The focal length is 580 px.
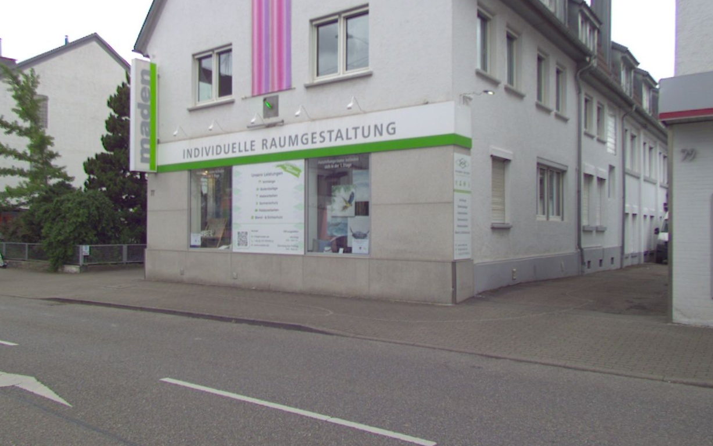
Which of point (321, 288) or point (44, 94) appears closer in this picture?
point (321, 288)

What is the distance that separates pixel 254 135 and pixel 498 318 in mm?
7407

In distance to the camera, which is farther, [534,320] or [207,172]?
[207,172]

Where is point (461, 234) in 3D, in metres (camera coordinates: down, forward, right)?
(0.21, 11.43, 2.00)

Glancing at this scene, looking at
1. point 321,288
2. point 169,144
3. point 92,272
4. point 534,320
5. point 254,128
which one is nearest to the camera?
point 534,320

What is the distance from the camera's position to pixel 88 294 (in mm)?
13722

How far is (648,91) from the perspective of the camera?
101 ft

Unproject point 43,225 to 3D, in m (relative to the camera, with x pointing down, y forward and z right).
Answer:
(0.11, 19.81, -11.21)

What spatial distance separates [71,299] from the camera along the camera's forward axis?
1263cm

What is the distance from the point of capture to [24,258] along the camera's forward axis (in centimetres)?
2128

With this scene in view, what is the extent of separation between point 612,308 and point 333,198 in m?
7.63

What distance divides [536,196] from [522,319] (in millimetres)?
6456

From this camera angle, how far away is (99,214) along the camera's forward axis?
777 inches

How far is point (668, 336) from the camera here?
27.5 feet

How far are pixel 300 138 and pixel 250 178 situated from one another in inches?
71.3

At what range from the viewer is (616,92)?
71.1 feet

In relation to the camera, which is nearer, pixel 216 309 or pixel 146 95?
pixel 216 309

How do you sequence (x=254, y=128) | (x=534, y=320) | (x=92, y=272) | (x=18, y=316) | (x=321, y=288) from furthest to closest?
1. (x=92, y=272)
2. (x=254, y=128)
3. (x=321, y=288)
4. (x=18, y=316)
5. (x=534, y=320)

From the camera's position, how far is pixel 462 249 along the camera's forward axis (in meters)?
11.5

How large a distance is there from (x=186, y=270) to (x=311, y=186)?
15.1 ft

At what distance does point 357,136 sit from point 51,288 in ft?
31.6

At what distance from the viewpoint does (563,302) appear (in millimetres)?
11406

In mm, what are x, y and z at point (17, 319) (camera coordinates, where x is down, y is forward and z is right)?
(1689, 9876, -6082)
